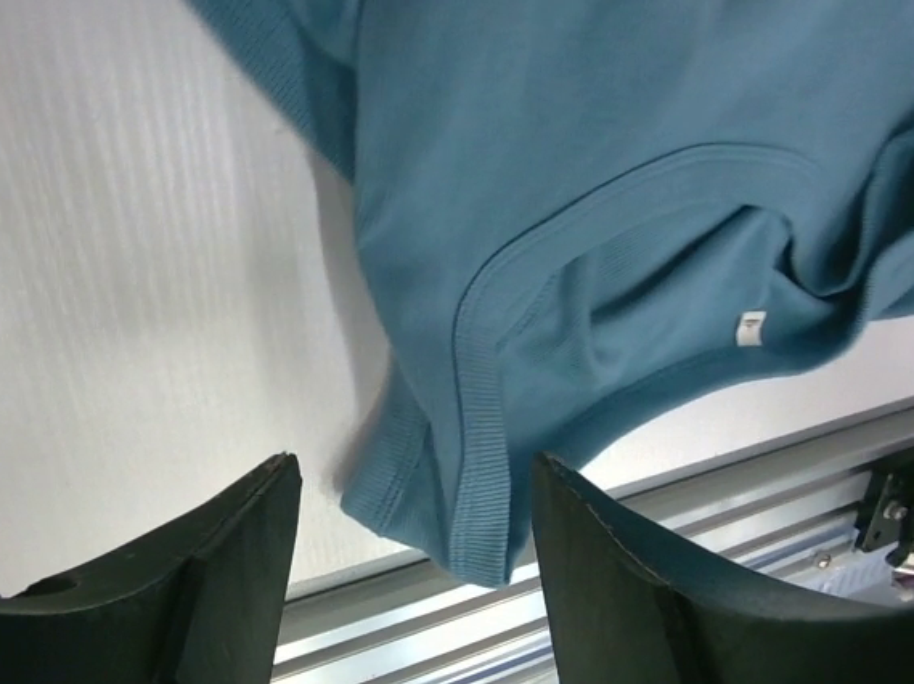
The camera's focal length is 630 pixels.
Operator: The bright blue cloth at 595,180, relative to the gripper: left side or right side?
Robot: Right!
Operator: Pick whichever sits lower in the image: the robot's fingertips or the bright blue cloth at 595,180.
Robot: The robot's fingertips.
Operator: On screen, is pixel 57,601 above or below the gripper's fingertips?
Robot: Below.
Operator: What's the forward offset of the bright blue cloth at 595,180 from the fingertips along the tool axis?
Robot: 8.9 centimetres.
